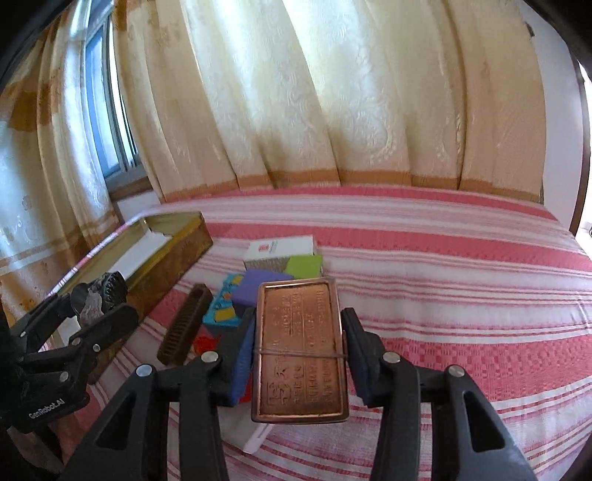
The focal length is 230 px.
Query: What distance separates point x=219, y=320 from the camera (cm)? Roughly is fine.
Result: roughly 17 centimeters
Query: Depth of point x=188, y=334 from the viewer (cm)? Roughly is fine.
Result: roughly 18 centimeters
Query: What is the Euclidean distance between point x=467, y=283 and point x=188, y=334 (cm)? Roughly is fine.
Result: roughly 28 centimeters
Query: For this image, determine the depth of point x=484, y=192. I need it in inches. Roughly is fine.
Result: roughly 14 inches
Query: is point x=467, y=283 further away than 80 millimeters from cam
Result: yes
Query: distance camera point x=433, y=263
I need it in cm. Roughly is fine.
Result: roughly 22 centimeters
